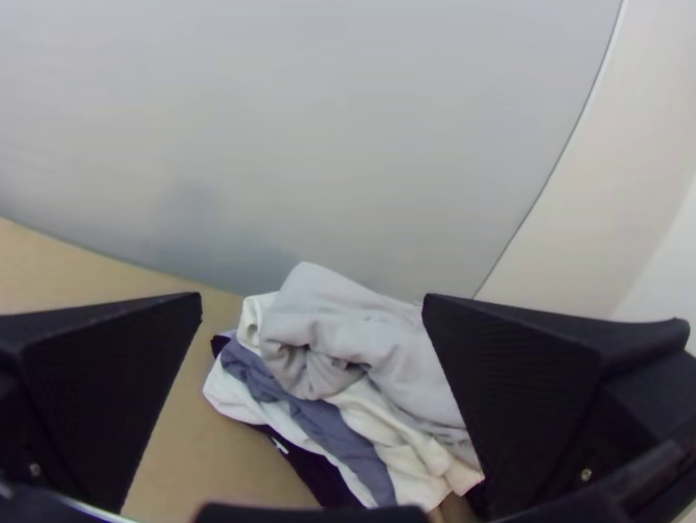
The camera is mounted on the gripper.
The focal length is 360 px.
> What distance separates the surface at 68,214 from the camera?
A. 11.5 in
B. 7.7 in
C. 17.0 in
C
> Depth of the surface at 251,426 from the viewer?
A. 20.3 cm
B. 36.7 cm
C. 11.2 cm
B
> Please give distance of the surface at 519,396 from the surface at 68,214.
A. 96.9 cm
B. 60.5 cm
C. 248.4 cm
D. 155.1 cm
B
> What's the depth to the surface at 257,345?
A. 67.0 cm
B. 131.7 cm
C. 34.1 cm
C
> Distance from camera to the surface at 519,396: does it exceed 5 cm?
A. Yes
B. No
A
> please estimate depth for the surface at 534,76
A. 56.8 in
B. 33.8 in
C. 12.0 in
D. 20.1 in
D
